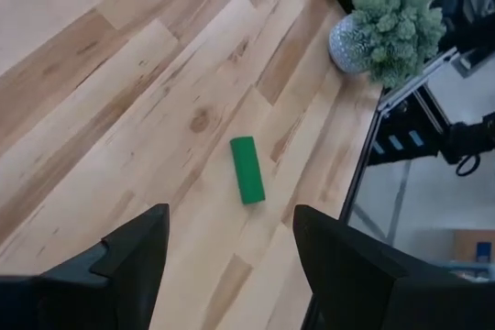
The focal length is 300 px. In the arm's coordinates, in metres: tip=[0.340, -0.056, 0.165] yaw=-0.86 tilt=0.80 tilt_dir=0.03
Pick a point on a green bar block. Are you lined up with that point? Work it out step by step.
Green bar block: pixel (243, 148)
Where the gripper would land if lowered vertically: (111, 232)
Gap right in the picture ≈ 0.138 m
Gap up in the picture ≈ 0.095 m
Picture right, in the arm's axes = (cos(yaw), sin(yaw)) = (cos(-0.86), sin(-0.86)) = (0.652, -0.758)
Picture up, in the arm's axes = (-sin(yaw), cos(yaw)) = (0.758, 0.652)
Move = gap right · picture right + gap up · picture up = 0.138 · (0.652, -0.758) + 0.095 · (0.758, 0.652) = (0.162, -0.043) m
Goal = tip + move = (0.340, -0.056) + (0.162, -0.043) = (0.502, -0.099) m
Length of the move = √(0.162² + (-0.043)²) = 0.168 m
Lined up (within 0.02 m)? 0.168 ≥ 0.02, so no
